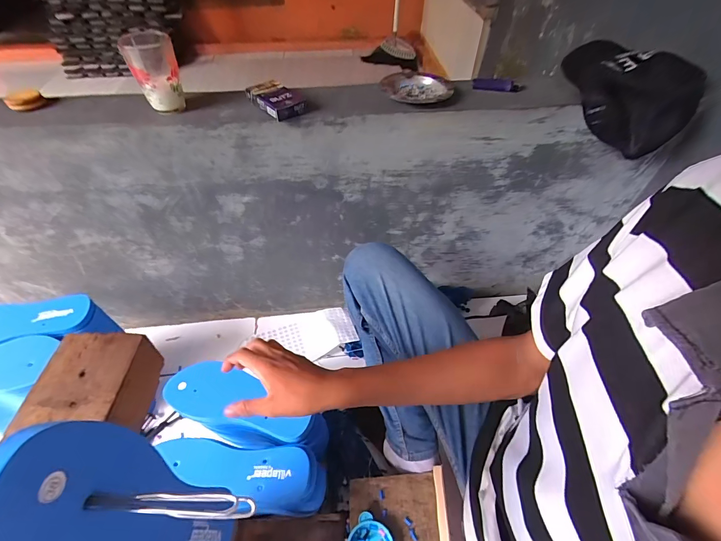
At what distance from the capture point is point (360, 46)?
5.810 ft

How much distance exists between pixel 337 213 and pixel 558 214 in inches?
18.27

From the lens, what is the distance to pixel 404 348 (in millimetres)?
512

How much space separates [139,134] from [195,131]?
82 millimetres

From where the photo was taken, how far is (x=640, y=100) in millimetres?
513

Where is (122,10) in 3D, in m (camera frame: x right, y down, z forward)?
(-1.090, -1.193, 1.552)

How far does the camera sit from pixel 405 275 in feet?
1.72

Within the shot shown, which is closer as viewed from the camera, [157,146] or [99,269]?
[157,146]

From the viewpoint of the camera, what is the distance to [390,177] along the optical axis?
60.9 centimetres

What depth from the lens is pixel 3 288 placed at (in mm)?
713

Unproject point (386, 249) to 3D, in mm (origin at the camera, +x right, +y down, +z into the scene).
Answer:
(43, -35, 552)

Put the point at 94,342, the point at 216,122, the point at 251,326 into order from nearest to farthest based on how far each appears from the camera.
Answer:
the point at 94,342, the point at 216,122, the point at 251,326

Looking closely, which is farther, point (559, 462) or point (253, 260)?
point (253, 260)

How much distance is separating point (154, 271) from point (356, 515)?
61.5cm

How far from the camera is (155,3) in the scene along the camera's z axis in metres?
1.53

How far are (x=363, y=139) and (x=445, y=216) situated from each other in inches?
9.57

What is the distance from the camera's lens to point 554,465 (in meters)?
0.26

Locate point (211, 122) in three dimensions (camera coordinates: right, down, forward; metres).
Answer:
(-0.224, -0.224, 0.510)

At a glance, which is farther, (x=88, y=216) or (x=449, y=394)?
(x=88, y=216)

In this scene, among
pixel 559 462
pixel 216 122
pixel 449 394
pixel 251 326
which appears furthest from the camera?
pixel 251 326

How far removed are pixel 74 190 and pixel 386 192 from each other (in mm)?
532

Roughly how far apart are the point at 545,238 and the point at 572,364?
583 mm

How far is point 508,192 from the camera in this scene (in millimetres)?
657
